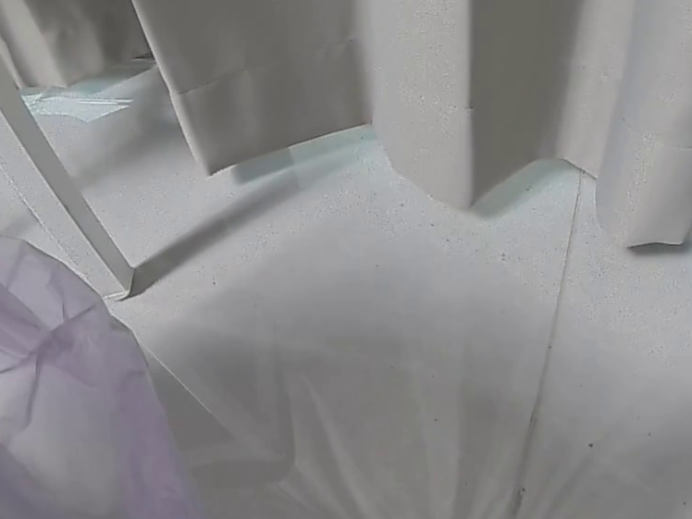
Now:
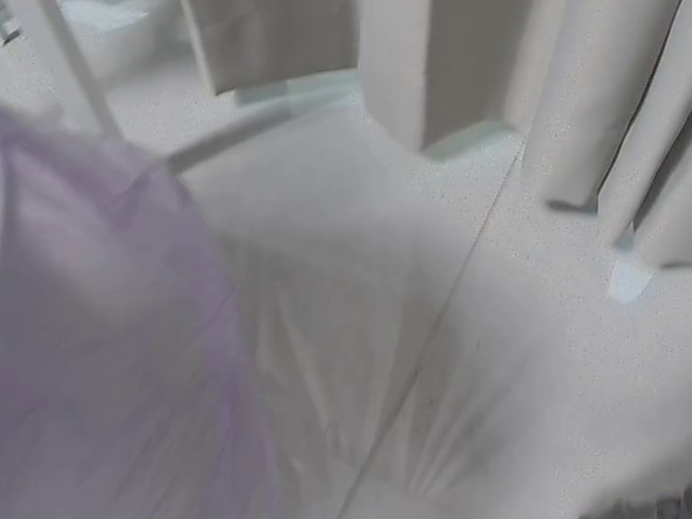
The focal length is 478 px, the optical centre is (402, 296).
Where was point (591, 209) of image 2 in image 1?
[689, 245]
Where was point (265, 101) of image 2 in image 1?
[269, 174]
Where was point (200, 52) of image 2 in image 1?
[185, 124]
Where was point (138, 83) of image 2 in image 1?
[122, 174]
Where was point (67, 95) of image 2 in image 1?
[35, 194]
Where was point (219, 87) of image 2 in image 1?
[213, 163]
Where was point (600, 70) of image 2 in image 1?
out of view
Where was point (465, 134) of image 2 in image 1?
[518, 179]
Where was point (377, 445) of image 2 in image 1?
out of view
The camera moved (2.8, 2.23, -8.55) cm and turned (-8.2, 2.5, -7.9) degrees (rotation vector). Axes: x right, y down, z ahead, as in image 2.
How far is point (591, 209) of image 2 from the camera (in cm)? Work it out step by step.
In image 1: (689, 245)
Lens distortion: too large to triangulate
Depth by eye ≈ 41.9 cm
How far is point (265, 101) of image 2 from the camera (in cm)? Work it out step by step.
In image 1: (269, 174)
Lens distortion: too large to triangulate
Depth by eye ≈ 47.8 cm
